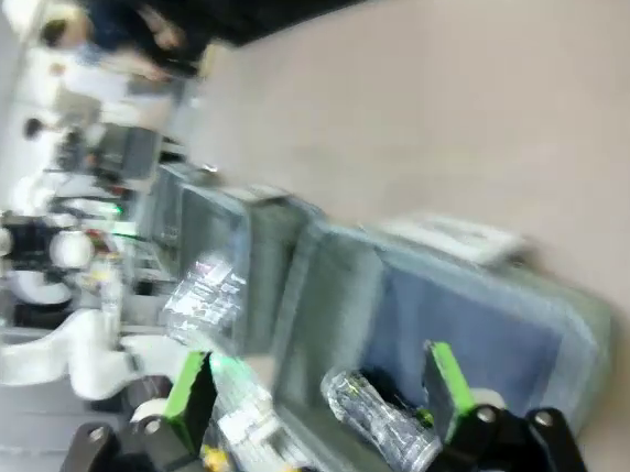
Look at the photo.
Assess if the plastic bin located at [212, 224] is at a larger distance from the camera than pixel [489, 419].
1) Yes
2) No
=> 1)
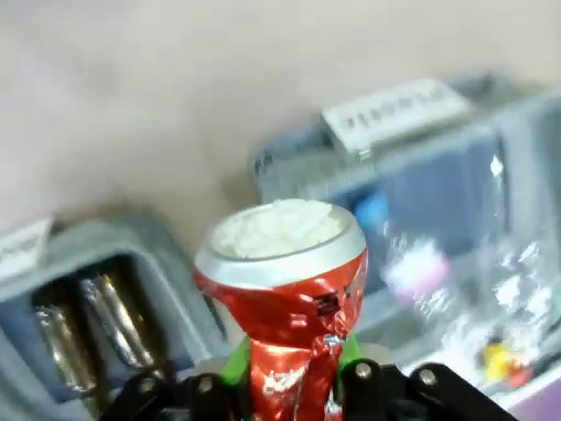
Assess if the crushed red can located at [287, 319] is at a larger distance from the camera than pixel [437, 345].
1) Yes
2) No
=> 2)
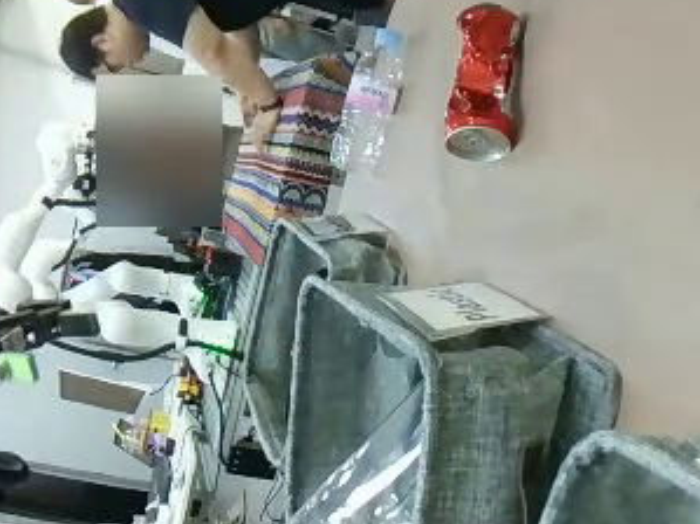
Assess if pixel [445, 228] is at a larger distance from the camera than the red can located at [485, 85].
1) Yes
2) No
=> 1)
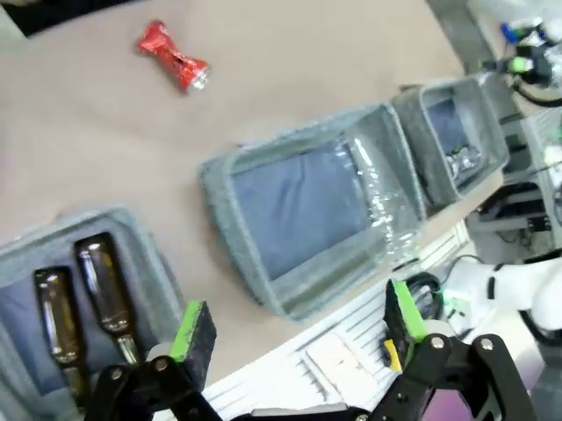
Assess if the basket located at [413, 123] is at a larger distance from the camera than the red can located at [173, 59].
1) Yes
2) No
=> 1)
